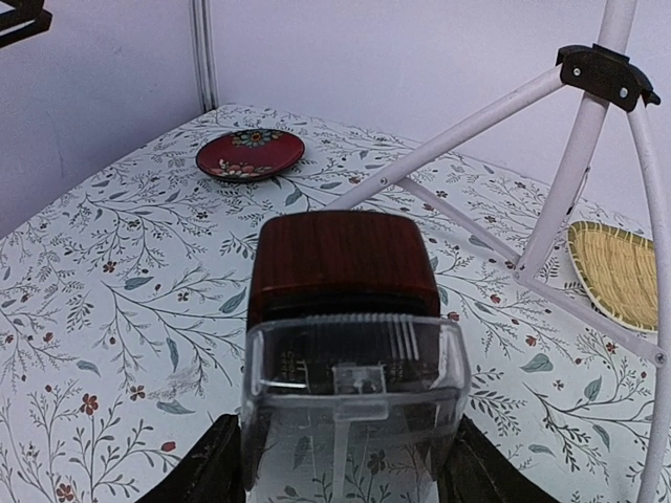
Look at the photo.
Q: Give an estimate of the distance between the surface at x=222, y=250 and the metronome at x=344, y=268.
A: approx. 30.8 centimetres
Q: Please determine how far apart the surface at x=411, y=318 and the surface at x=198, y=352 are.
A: approx. 24.9 centimetres
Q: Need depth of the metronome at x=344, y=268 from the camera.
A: approx. 7.7 centimetres
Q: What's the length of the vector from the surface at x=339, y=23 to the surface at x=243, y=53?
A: approx. 22.4 centimetres
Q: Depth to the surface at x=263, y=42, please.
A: approx. 59.0 centimetres
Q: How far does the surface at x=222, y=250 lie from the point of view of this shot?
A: approx. 36.0 centimetres
